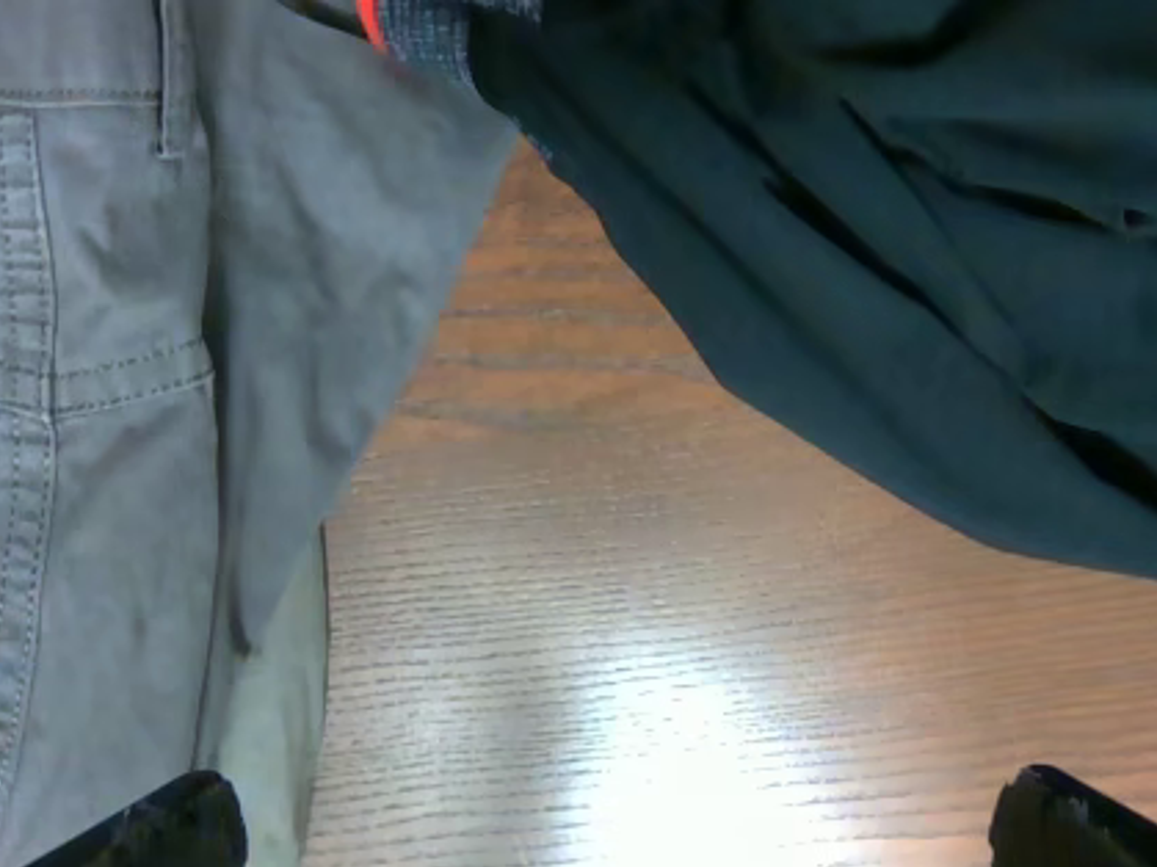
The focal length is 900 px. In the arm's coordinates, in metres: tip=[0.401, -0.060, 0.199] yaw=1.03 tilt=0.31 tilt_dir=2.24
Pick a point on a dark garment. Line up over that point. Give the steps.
Dark garment: pixel (937, 194)
Where the gripper would land: (548, 496)
Offset right in the image ≈ 0.123 m
Offset up in the image ≈ 0.098 m
Image right, in the arm's axes = (cos(yaw), sin(yaw)) = (cos(1.03), sin(1.03)) = (0.515, 0.857)
Image up, in the arm's axes = (-sin(yaw), cos(yaw)) = (-0.857, 0.515)
Move = offset right * image right + offset up * image up = 0.123 * (0.515, 0.857) + 0.098 * (-0.857, 0.515) = (-0.021, 0.156) m
Goal = tip + move = (0.401, -0.060) + (-0.021, 0.156) = (0.380, 0.096) m
Distance to move = sqrt((-0.021)^2 + 0.156^2) = 0.157 m
Lined up to begin with (within 0.02 m)? 0.157 >= 0.02, so no
